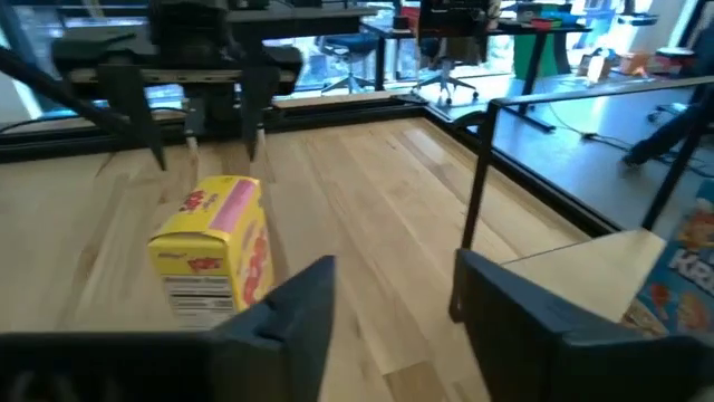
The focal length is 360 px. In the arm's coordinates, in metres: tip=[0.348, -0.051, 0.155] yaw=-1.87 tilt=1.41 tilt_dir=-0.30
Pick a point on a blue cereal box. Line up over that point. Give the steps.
Blue cereal box: pixel (671, 308)
Spot straight below the gripper: below the picture
Error right in the picture ≈ 0.146 m
Error up in the picture ≈ 0.046 m
Picture right, in the arm's axes = (cos(yaw), sin(yaw)) = (cos(-1.87), sin(-1.87)) = (-0.295, -0.956)
Picture up, in the arm's axes = (-sin(yaw), cos(yaw)) = (0.956, -0.295)
Move = error right · picture right + error up · picture up = 0.146 · (-0.295, -0.956) + 0.046 · (0.956, -0.295) = (0.001, -0.153) m
Target = tip + move = (0.348, -0.051) + (0.001, -0.153) = (0.349, -0.204) m
Length of the move = √(0.001² + (-0.153)²) = 0.153 m
Lined up before the move (within 0.02 m)? 0.153 ≥ 0.02, so no
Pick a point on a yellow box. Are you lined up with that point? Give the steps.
Yellow box: pixel (209, 249)
Spot straight below the gripper: below the picture
Error right in the picture ≈ -0.090 m
Error up in the picture ≈ 0.065 m
Picture right, in the arm's axes = (cos(yaw), sin(yaw)) = (cos(-1.87), sin(-1.87)) = (-0.295, -0.956)
Picture up, in the arm's axes = (-sin(yaw), cos(yaw)) = (0.956, -0.295)
Move = error right · picture right + error up · picture up = -0.090 · (-0.295, -0.956) + 0.065 · (0.956, -0.295) = (0.089, 0.067) m
Target = tip + move = (0.348, -0.051) + (0.089, 0.067) = (0.437, 0.016) m
Length of the move = √(0.089² + 0.067²) = 0.111 m
Lined up (within 0.02 m)? 0.111 ≥ 0.02, so no
